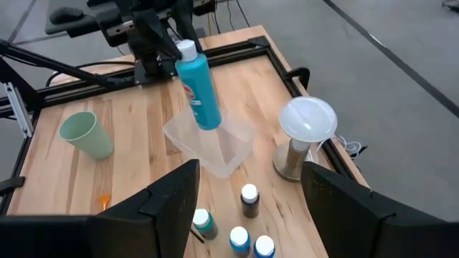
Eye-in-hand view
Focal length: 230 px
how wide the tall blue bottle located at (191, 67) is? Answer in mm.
Approx. 44 mm.
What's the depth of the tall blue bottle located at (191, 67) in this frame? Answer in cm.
Approx. 34.0 cm.
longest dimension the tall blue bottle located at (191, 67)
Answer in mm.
Approx. 161 mm.
